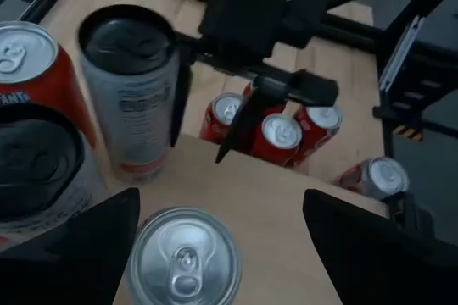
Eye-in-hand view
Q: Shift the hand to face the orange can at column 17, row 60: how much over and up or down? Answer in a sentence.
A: Move 12.5 cm to the left and 5.3 cm up to align with the orange can at column 17, row 60.
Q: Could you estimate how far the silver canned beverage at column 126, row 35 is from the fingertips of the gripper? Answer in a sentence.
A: I estimate 10.5 cm.
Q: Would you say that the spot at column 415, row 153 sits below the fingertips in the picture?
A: No.
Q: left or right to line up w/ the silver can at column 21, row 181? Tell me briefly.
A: My answer: left.
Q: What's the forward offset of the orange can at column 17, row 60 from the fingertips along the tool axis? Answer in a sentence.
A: I'd say 8.4 cm.
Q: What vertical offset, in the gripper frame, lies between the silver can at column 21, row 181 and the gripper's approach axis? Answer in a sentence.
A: I'd say 0.7 cm up.
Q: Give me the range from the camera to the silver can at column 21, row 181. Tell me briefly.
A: 11.0 cm or so.
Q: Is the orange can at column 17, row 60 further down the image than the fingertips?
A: No.
